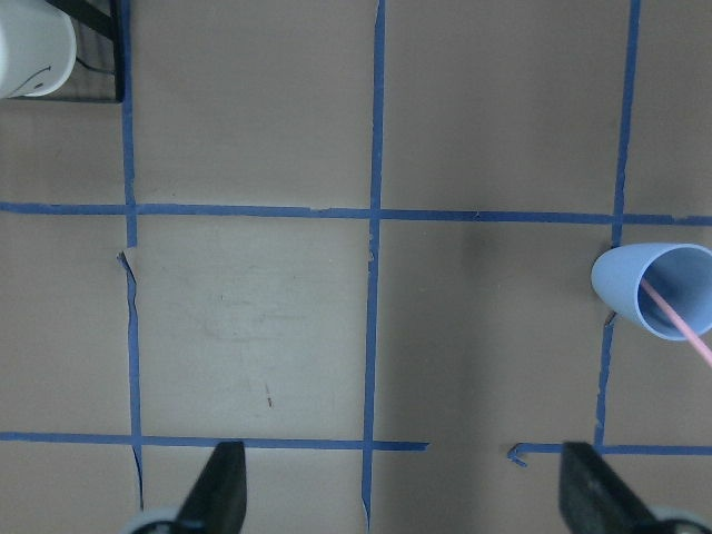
> Range to pixel (171, 504)?
Approximately 54.2 cm
> Range to pixel (612, 139)?
Approximately 50.0 cm
> Range to pixel (632, 165)?
Approximately 50.3 cm
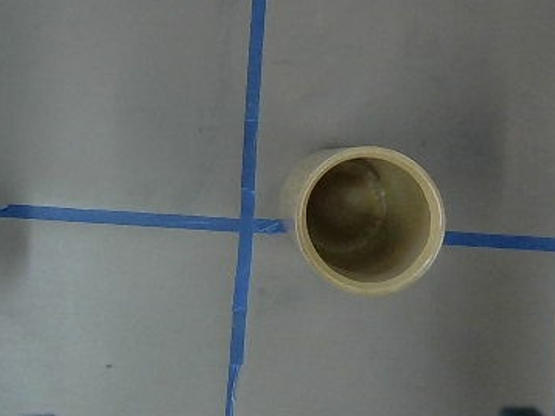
> Range to pixel (317, 350)?
Approximately 53.6 cm
> Range to pixel (45, 297)?
Approximately 52.1 cm
> Range to pixel (520, 89)?
Approximately 53.0 cm
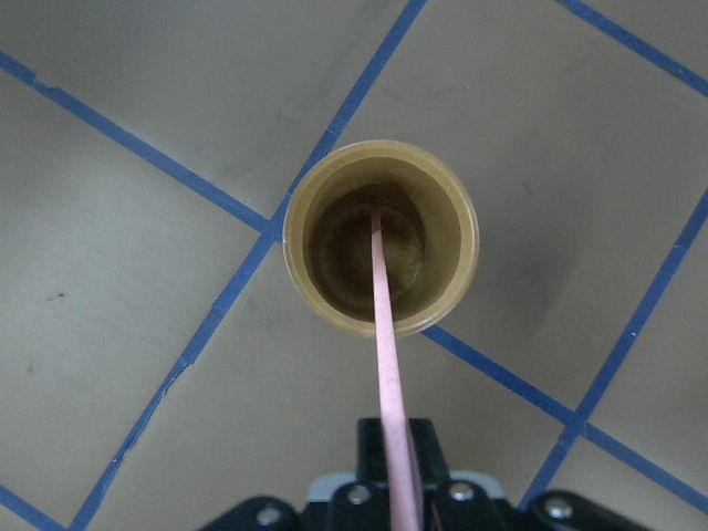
> Range to pixel (118, 65)?
Approximately 34.2 cm
> Range to pixel (490, 454)?
Approximately 33.5 cm
> Range to pixel (123, 60)?
Approximately 34.2 cm
